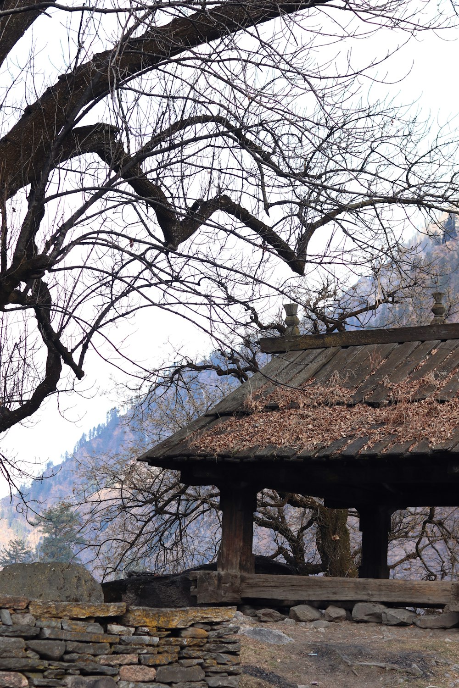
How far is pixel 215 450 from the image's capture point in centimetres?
753

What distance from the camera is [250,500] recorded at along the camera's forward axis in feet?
26.6

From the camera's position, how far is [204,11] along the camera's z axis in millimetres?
5273

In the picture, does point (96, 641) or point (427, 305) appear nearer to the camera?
point (96, 641)

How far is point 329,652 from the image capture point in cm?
611

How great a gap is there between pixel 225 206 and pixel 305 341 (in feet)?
9.16

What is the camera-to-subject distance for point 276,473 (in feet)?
25.4

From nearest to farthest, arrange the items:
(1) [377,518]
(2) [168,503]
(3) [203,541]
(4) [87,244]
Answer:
1. (4) [87,244]
2. (1) [377,518]
3. (2) [168,503]
4. (3) [203,541]

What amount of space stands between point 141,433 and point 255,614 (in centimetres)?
930

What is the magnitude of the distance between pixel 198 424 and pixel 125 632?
11.5 feet

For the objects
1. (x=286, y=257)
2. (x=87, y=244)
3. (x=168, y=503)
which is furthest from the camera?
(x=168, y=503)

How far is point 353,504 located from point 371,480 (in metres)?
2.82

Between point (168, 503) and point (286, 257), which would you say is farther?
point (168, 503)

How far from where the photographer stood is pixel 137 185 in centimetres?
706

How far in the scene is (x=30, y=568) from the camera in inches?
206

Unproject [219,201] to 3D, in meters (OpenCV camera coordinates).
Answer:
(-0.10, -1.36, 6.95)

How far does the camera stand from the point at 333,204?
217 inches

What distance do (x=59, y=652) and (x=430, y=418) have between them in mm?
3887

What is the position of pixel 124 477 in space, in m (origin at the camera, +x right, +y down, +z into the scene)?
(-2.02, 2.56, 14.05)

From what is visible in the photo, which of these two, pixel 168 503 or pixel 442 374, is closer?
pixel 442 374

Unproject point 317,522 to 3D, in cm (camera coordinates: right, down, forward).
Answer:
(158, 318, 1307)

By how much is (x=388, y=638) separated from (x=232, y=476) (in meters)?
2.32

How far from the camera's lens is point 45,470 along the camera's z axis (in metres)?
9.30
